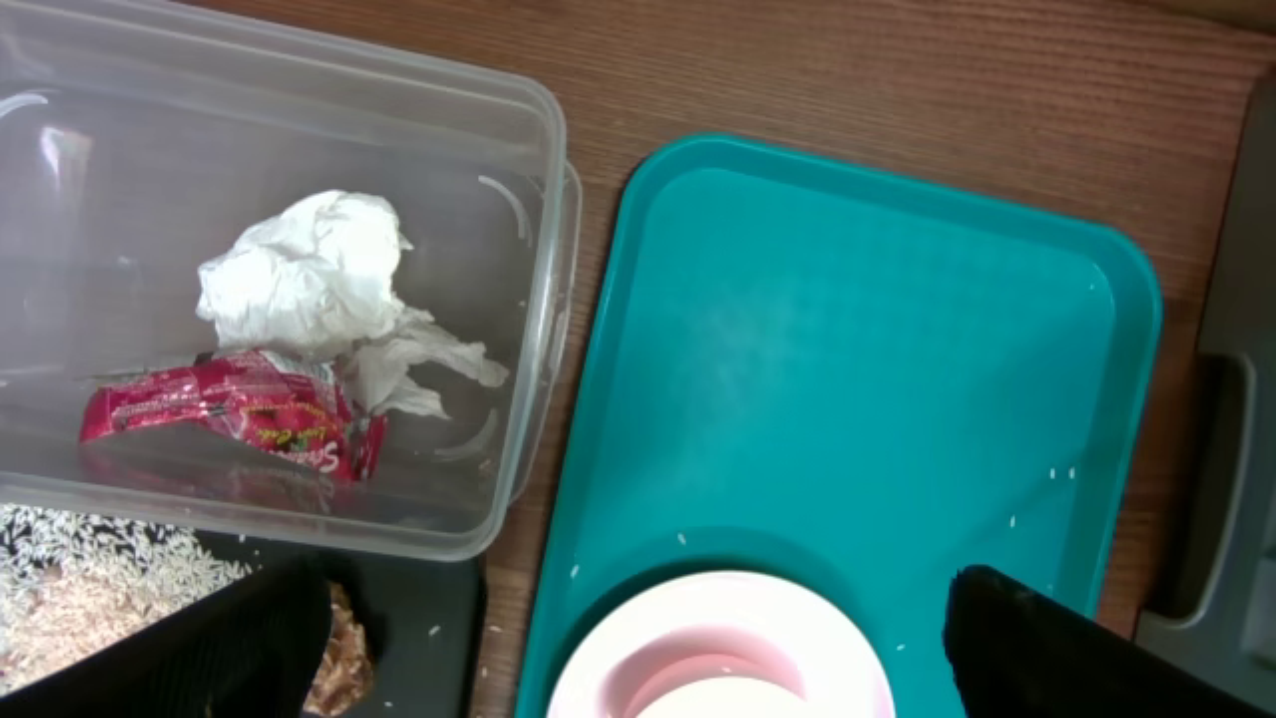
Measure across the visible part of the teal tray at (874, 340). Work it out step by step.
Real size ≈ 30.4 cm
Edge pixels: (575, 415), (1108, 536)
Size in pixels = √((1108 − 575)² + (536 − 415)²) = 547 px
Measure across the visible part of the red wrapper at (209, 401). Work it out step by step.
Real size ≈ 12.3 cm
Edge pixels: (107, 387), (381, 425)
Size in pixels = √((381 − 107)² + (425 − 387)²) = 277 px
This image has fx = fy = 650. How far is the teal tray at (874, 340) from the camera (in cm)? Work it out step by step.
Depth = focal length × real size / size in pixels = 650 × 30.4 / 547 = 36.1 cm
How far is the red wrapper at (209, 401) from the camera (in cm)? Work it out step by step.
Depth = focal length × real size / size in pixels = 650 × 12.3 / 277 = 28.9 cm
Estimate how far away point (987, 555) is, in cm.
36.6
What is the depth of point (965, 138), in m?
0.359
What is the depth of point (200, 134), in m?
0.327
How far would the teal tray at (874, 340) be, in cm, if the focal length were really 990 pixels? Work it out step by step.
Depth = focal length × real size / size in pixels = 990 × 30.4 / 547 = 55.0 cm
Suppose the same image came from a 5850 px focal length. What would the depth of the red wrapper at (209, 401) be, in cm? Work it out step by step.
Depth = focal length × real size / size in pixels = 5850 × 12.3 / 277 = 259.8 cm
